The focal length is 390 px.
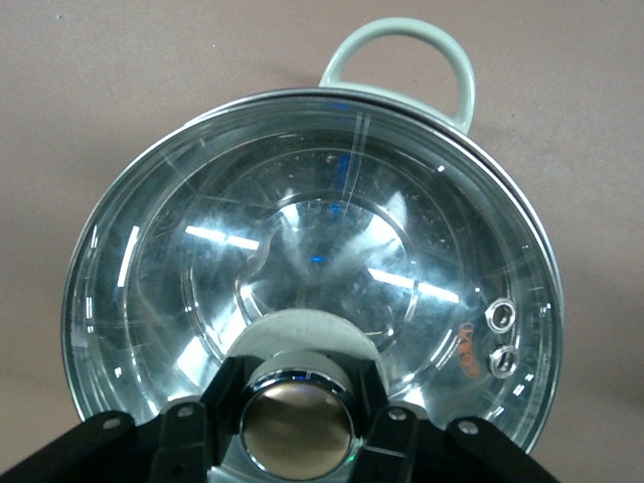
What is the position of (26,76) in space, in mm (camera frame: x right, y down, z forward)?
(-231, -131, 300)

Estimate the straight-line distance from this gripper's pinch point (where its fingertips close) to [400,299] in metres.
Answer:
0.084

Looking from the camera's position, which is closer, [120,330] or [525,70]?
[120,330]

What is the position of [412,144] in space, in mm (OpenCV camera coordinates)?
(40, -47, 181)

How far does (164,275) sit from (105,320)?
37mm

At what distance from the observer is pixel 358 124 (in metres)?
0.179

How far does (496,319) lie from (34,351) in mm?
390

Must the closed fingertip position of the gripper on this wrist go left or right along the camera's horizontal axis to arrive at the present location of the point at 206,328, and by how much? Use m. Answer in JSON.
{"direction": "left", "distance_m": 0.057}

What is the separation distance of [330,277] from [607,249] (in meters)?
0.236

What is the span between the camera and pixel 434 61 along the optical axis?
0.282 meters

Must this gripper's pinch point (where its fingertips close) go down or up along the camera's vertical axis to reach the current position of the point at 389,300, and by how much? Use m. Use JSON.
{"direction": "up", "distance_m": 0.031}

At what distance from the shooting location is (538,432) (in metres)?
0.189

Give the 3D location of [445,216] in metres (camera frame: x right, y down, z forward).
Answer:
(0.062, -0.015, 0.200)

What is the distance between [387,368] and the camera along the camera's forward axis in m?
0.219

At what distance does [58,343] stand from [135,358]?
19.9cm

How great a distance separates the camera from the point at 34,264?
33.4cm

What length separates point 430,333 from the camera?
0.721ft

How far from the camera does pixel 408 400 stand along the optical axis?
0.213 m

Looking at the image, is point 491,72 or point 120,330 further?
point 491,72

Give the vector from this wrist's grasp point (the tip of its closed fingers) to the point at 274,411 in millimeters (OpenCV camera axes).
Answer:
(-7, -6, -31)

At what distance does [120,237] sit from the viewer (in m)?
0.192

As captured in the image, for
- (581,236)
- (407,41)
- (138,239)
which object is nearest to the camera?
(138,239)

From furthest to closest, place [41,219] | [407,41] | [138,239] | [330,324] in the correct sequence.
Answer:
[41,219] > [407,41] > [138,239] > [330,324]

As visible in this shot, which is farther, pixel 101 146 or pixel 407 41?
pixel 101 146

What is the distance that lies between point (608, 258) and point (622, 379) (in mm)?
111

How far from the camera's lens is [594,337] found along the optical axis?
0.323m
